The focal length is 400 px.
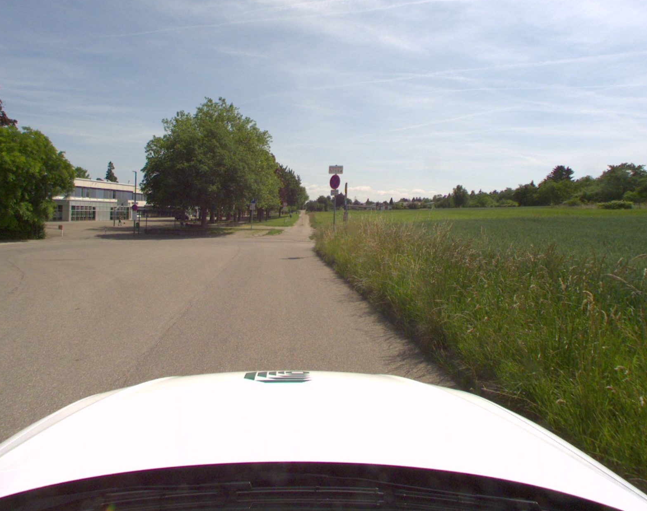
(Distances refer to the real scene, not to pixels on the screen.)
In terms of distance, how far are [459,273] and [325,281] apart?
192 inches

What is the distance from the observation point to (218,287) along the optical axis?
353 inches

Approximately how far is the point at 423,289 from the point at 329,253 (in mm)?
8736

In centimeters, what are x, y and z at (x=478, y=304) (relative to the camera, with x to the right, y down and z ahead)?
(150, 47, 427)

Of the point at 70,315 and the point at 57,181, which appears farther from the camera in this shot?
the point at 57,181

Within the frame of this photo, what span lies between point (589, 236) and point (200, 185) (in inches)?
1210

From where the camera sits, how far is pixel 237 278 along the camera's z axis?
33.5ft

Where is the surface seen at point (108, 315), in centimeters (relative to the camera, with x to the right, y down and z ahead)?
(-352, 97, 622)

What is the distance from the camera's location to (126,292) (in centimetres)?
823

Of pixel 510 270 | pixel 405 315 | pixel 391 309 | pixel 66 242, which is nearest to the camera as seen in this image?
pixel 510 270

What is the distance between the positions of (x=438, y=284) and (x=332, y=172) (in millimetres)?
11785

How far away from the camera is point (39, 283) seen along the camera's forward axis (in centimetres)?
933

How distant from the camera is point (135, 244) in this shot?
2585cm

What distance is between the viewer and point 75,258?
16.4 m

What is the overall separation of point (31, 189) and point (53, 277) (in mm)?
25814

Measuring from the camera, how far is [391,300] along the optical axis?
6.36 meters

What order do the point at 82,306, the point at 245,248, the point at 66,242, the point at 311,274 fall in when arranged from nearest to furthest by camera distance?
1. the point at 82,306
2. the point at 311,274
3. the point at 245,248
4. the point at 66,242

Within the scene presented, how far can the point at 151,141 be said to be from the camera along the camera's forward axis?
158ft

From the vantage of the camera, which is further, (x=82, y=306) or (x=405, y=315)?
(x=82, y=306)

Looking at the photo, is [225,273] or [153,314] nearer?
[153,314]

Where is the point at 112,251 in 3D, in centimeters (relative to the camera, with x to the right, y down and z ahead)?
(-1126, -16, 1997)

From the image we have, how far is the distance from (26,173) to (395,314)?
3209 cm

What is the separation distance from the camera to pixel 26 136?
1097 inches
